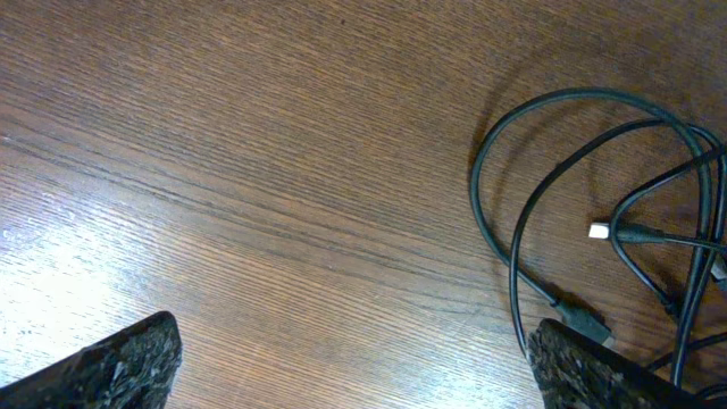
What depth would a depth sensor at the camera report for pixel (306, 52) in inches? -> 6.3
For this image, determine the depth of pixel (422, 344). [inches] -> 7.6
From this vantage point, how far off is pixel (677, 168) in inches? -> 6.6
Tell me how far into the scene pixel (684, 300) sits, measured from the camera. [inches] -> 7.2
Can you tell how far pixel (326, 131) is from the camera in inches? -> 6.6
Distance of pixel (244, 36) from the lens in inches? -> 6.2
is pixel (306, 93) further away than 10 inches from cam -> No.
